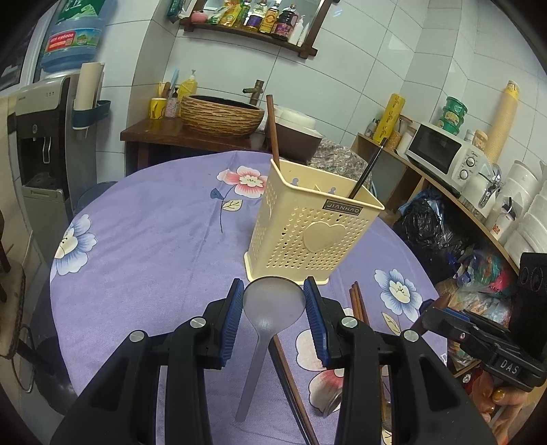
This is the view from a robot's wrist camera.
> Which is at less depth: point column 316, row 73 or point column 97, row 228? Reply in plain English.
Should be point column 97, row 228.
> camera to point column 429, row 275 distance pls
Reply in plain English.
It's roughly 72.7 cm from the lens.
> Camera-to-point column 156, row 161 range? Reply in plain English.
It's about 78.0 cm away.
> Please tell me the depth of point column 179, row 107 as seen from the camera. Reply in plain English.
I'd estimate 84.9 cm.
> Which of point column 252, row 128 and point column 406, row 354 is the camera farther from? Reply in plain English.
Point column 252, row 128, it's more distant.
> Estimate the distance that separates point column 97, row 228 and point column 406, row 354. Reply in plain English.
Roughly 37.5 cm in a straight line.
